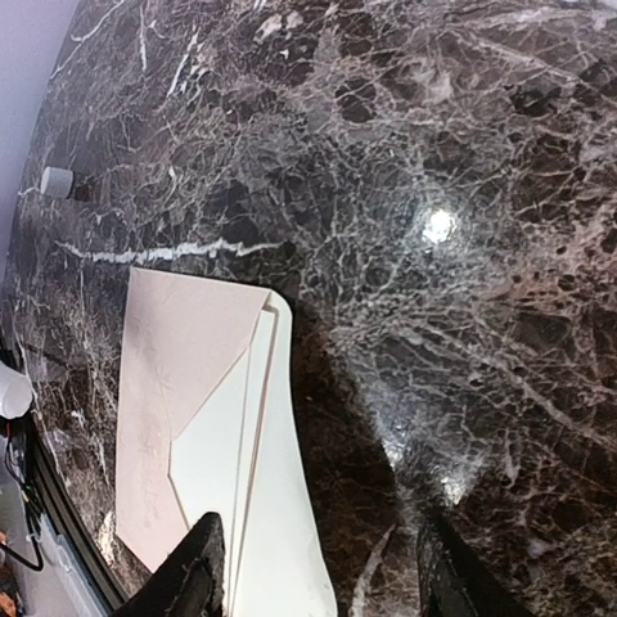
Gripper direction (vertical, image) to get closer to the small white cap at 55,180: up.
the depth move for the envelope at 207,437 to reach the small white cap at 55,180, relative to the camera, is farther
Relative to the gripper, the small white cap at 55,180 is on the left.
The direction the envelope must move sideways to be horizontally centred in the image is right.
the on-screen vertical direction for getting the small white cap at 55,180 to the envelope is down
